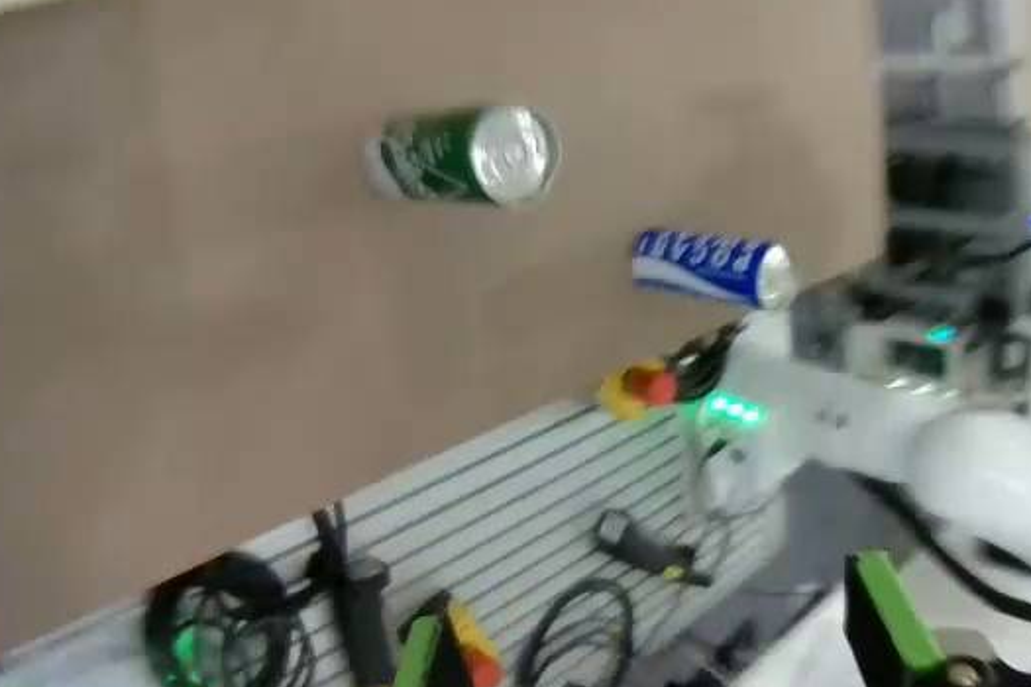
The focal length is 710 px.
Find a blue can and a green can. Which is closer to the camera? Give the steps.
Blue can: pixel (672, 260), depth ≈ 54.9 cm
Green can: pixel (489, 152), depth ≈ 32.0 cm
Depths: 32.0 < 54.9
Closer: green can
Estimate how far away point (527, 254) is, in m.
0.511
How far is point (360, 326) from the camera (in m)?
0.434
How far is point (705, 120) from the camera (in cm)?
61.1
